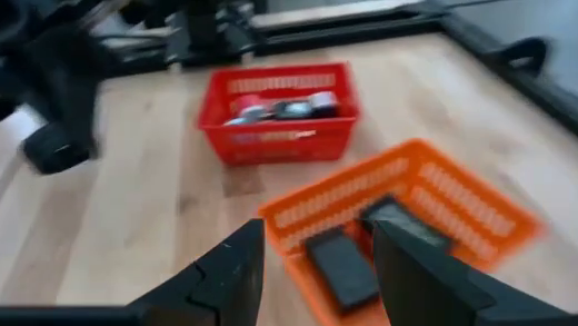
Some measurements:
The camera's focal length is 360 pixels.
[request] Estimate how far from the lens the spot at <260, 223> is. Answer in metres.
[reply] 0.103 m
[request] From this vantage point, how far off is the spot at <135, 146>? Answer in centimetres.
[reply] 41.2 cm
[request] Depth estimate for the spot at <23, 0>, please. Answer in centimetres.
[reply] 24.7 cm
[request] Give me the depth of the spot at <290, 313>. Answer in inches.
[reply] 9.9 in
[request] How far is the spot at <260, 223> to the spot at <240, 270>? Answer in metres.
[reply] 0.030 m
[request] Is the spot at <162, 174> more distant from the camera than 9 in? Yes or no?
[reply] yes
